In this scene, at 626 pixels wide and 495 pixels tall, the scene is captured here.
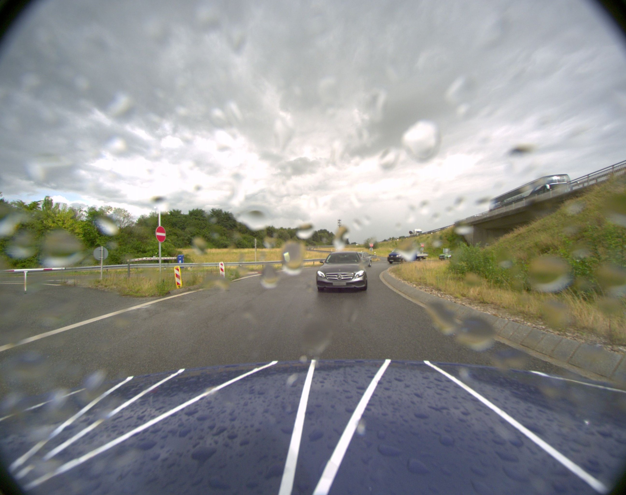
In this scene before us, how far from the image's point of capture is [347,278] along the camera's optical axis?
770 centimetres

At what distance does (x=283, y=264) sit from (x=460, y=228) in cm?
4409

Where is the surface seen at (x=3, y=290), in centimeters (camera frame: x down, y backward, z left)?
(186, -1011, 1428)

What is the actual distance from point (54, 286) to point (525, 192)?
47.6 meters

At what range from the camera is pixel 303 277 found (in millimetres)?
13590

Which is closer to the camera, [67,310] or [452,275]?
[67,310]

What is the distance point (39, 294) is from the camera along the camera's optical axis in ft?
29.7

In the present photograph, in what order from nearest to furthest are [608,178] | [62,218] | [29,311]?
[29,311] < [608,178] < [62,218]

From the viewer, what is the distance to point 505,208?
31.0 meters

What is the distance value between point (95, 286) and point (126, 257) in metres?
20.1

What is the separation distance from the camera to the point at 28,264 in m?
22.7

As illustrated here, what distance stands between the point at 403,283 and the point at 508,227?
42792mm

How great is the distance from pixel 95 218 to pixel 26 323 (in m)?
29.7

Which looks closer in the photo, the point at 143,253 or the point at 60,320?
the point at 60,320

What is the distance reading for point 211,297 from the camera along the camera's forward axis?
830cm

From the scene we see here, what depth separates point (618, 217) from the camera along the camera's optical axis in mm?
9238

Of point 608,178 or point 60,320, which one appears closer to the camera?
point 60,320

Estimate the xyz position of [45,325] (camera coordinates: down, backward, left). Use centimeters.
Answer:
(180, -529, 646)

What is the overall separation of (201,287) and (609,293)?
1313 centimetres

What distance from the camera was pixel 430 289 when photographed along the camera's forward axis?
7.40 meters

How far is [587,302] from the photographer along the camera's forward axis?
5.45m

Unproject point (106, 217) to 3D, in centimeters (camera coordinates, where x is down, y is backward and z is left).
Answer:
(-407, -2747, 2602)

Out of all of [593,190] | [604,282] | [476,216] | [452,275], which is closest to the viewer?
[604,282]
